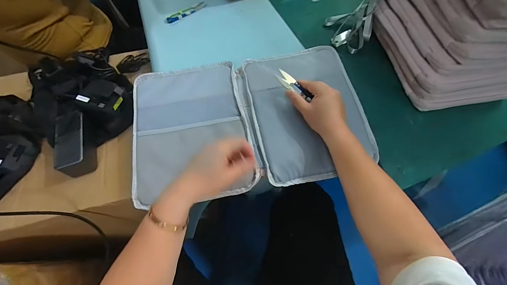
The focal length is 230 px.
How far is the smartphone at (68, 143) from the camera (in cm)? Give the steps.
Edge pixels: (68, 112), (68, 166)
Real span across the line of sight ≈ 10.8 cm
Apparent span = 166 − 112 = 54 px
Distance from the camera = focal length × real span ÷ apparent span = 230 × 10.8 ÷ 54 = 46.0 cm
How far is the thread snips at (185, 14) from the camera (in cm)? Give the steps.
Edge pixels: (164, 22), (206, 4)
Real span across the line of sight ≈ 12.3 cm
Apparent span = √((206 − 164)² + (22 − 4)²) = 46 px
Distance from the camera = focal length × real span ÷ apparent span = 230 × 12.3 ÷ 46 = 61.5 cm
